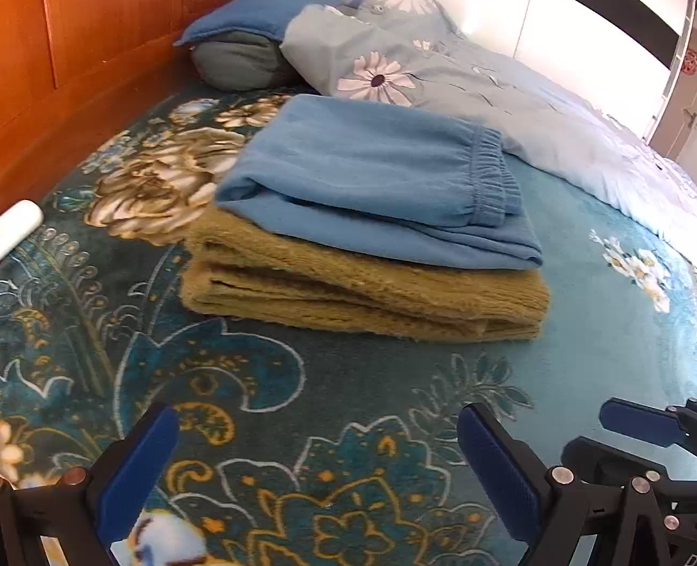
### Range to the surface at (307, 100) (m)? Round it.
0.28 meters.

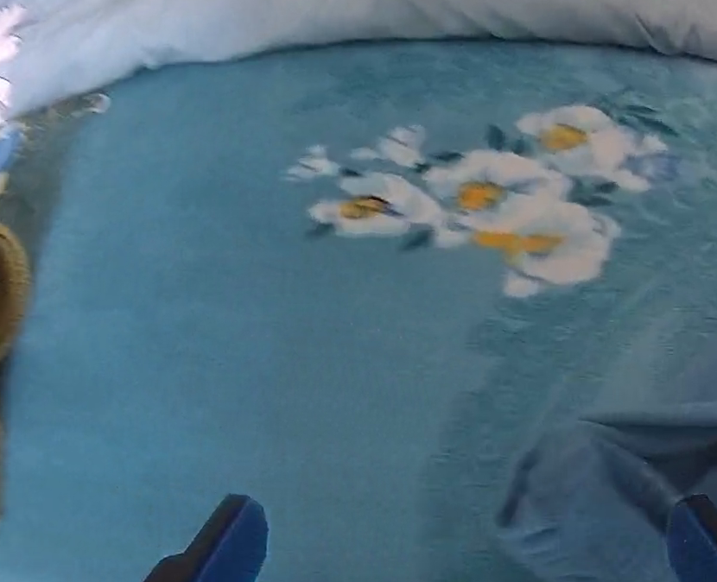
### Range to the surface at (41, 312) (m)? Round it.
0.29 meters.

